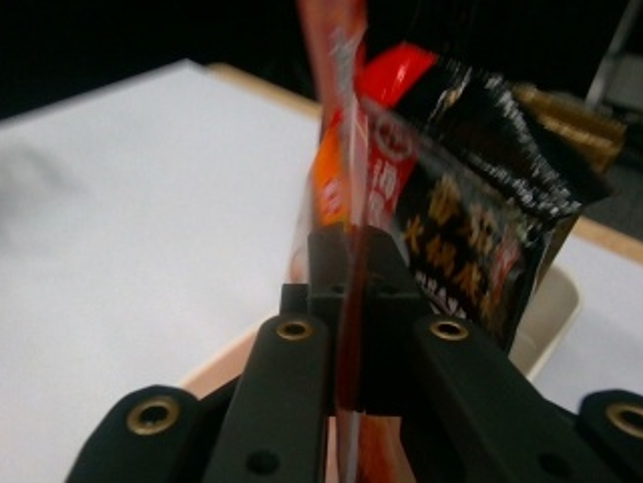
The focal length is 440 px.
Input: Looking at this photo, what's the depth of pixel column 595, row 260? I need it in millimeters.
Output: Roughly 401 millimeters from the viewpoint.
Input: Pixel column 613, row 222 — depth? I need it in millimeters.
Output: It's about 1419 millimeters away.
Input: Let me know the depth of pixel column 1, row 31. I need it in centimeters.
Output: It's roughly 106.1 centimeters from the lens.
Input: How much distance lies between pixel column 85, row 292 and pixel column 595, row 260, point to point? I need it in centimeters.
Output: Somewhere around 45.5 centimeters.
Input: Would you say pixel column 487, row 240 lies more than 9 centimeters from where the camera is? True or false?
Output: true
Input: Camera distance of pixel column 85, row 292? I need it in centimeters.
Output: I'd estimate 37.4 centimeters.
